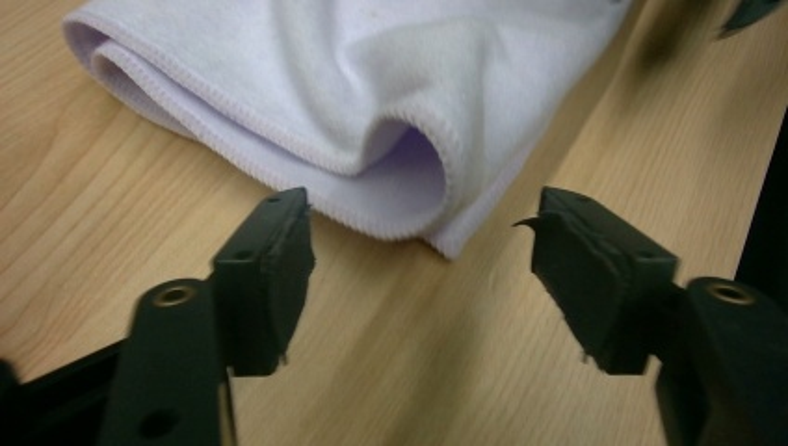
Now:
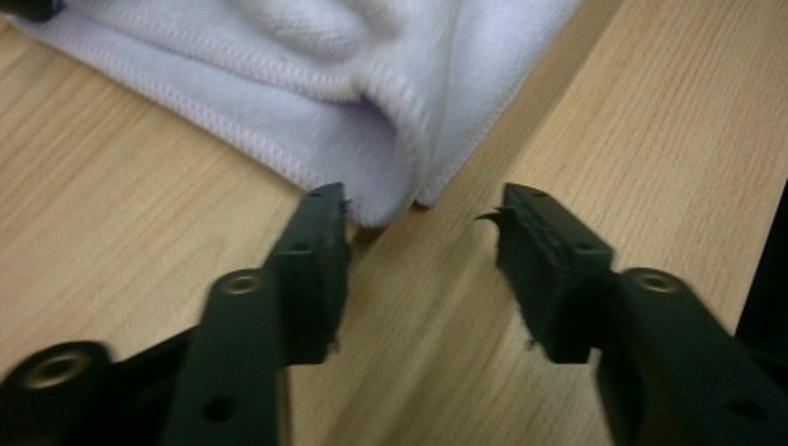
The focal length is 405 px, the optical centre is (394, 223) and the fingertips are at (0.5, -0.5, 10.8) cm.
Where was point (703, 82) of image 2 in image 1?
[673, 158]
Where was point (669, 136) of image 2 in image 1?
[648, 201]
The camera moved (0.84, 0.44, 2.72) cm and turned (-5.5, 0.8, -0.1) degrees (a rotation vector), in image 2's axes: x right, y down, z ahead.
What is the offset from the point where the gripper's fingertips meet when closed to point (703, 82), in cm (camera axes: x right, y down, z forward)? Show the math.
Same point in image 1: (673, 158)
Lens distortion: small
Without the rotation = (673, 158) rotated by (5.5, -0.8, 0.1) degrees = (670, 119)
Shift in y = 119 - 82 = 37 px
Pixels from centre = 119 - 223 = -104 px
Depth = (focal length · move down - pixels from centre · move ahead) / shift = (405 · 0.44 - (-104) · 2.72) / 37 = (178.2 - (-282.88)) / 37 = 461.08 / 37 = 12.5 cm
Right of the camera ≈ 9.7 cm
Down from the camera ≈ -4.4 cm
Offset = (right, down, depth) - fingertips = (9.7, -4.4, 12.5) - (0.5, -0.5, 10.8) = (9.2, -3.9, 1.7) cm
Would the fingertips close on that exact spot? no
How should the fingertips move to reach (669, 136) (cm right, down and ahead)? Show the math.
Same point in image 1: (648, 201)
Lens distortion: small
Without the rotation = (648, 201) rotated by (5.5, -0.8, 0.1) degrees = (643, 162)
Shift in x = 643 - 669 = -26 px
Pixels from centre = 643 - 394 = 249 px
Depth = (focal length · move right - pixels from centre · move ahead) / shift = (405 · 0.84 - 249 · 2.72) / (-26) = (340.2 - 677.28) / (-26) = -337.08 / (-26) = 13.0 cm
Right of the camera ≈ 9.0 cm
Down from the camera ≈ -2.8 cm
Offset = (right, down, depth) - fingertips = (9.0, -2.8, 13.0) - (0.5, -0.5, 10.8) = (8.5, -2.3, 2.2) cm
Would the fingertips close on that exact spot? no
